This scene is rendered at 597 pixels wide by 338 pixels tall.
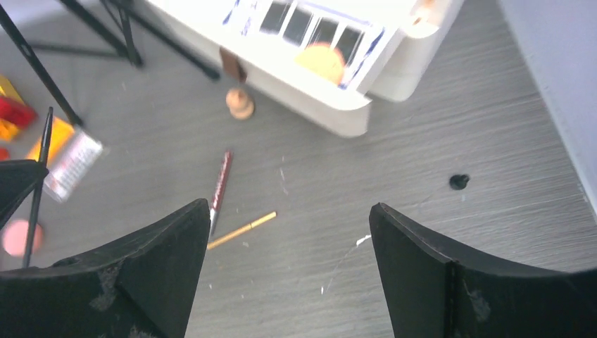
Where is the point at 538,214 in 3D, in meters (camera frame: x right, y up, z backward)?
(0.313, -0.053, -0.386)

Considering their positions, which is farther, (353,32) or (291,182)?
(291,182)

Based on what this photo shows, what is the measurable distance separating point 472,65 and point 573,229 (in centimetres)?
25.4

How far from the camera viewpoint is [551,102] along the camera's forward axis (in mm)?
416

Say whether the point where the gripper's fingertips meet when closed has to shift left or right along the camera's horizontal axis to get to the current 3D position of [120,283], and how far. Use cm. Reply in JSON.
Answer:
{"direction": "left", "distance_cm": 3.9}

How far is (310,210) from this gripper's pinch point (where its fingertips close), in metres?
0.289

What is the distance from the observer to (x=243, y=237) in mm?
441

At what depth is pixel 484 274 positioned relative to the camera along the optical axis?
0.204ft

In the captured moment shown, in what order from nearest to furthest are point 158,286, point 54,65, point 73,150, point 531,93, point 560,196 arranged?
point 158,286
point 560,196
point 531,93
point 73,150
point 54,65

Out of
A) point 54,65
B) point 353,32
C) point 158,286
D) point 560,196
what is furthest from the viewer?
point 54,65

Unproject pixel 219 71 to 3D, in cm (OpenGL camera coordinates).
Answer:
(-12.8, 17.2, -51.4)

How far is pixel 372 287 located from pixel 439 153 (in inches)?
8.14

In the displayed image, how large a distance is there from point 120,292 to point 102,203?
499 mm

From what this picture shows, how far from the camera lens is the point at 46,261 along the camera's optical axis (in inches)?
19.05

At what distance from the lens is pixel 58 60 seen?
58.1cm

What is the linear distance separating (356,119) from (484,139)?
27.0 cm

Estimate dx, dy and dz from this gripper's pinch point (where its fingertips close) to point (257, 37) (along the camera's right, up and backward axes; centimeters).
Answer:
(-3.7, 16.3, -17.6)

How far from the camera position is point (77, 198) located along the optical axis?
50.2 centimetres

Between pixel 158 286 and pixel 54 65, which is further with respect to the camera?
pixel 54 65

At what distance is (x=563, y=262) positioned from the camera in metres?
0.369

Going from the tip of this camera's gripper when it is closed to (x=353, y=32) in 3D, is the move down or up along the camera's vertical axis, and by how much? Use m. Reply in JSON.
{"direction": "up", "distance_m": 0.161}

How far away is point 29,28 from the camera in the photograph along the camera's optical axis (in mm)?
617

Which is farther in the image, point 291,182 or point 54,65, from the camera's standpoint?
point 54,65

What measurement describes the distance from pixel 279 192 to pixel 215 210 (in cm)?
9.9

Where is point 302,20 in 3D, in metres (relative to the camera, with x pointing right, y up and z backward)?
(0.008, 0.162, -0.321)

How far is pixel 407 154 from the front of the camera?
43.1 cm

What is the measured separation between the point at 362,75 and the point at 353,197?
0.228 metres
